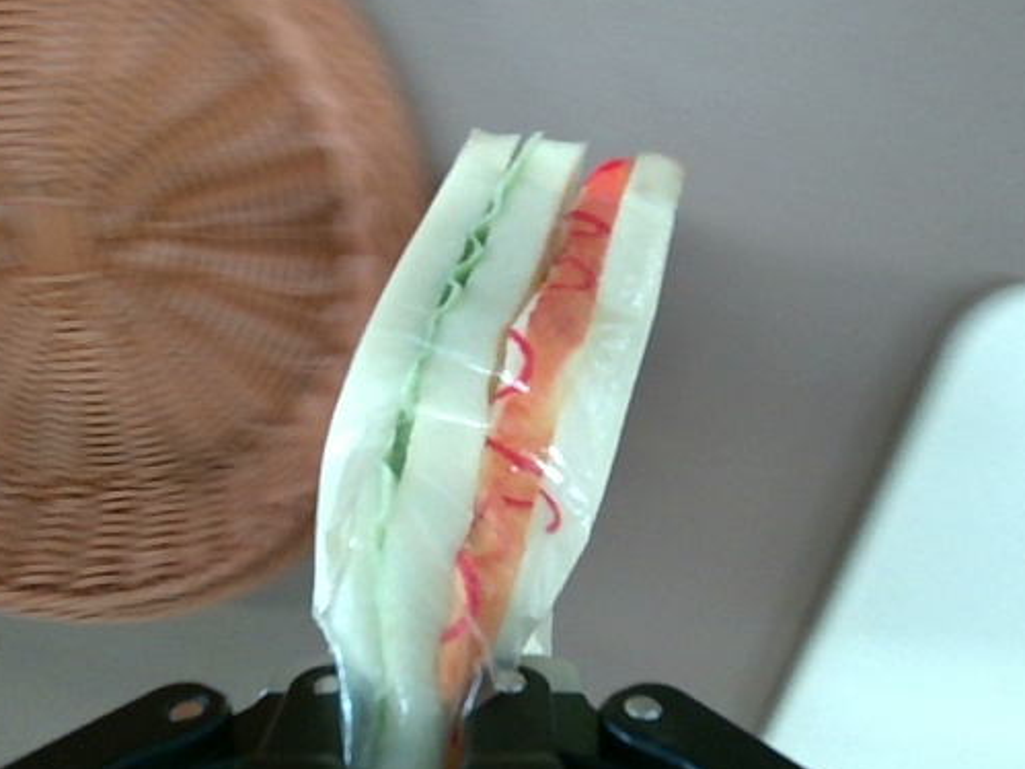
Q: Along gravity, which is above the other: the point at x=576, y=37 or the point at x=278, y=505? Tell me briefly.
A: It's the point at x=278, y=505.
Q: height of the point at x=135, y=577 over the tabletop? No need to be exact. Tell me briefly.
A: Its height is 0.05 metres.
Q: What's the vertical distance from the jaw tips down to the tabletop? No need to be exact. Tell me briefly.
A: I'd estimate 0.17 metres.
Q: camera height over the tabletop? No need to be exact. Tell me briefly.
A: The camera is at 0.31 metres.
